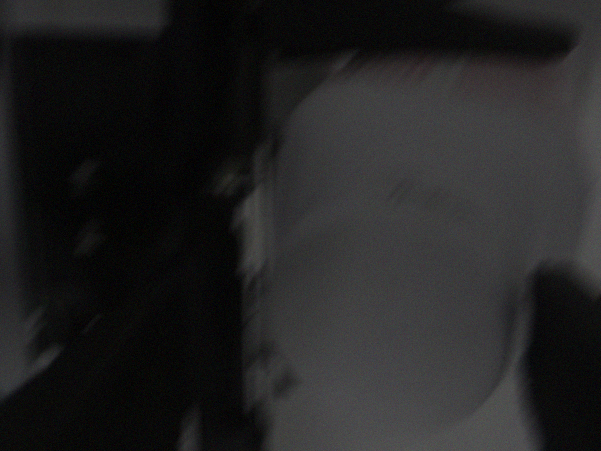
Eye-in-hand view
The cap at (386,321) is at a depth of 112 mm.
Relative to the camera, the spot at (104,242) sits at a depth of 153 mm.
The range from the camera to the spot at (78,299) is 173 mm.
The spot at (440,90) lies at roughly 133 mm from the camera.
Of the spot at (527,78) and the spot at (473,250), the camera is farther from the spot at (527,78).
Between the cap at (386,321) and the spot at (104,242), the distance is 66 mm.
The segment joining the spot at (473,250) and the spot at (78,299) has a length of 98 mm.
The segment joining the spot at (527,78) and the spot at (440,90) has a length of 28 mm.
